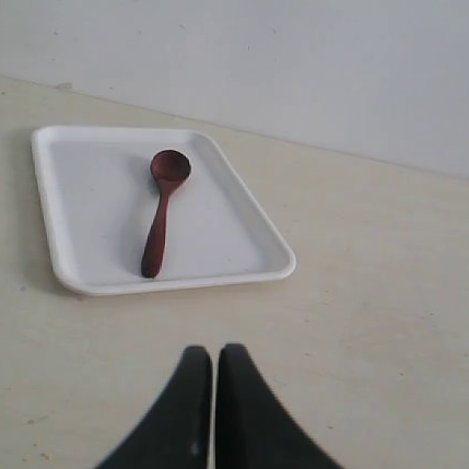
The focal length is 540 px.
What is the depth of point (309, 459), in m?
0.075
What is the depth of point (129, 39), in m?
0.621
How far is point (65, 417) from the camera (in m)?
0.303
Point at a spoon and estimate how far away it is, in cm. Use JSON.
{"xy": [169, 166], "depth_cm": 51.9}
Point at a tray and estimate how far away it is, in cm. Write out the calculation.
Pixel: (98, 196)
Opposite edges: (44, 214), (252, 195)
Size in pixels = √((252 − 44)² + (214 − 195)²) = 209 px
Real size ≈ 19.5 cm
Depth = focal length × real size ÷ size in pixels = 540 × 19.5 ÷ 209 = 50.4 cm
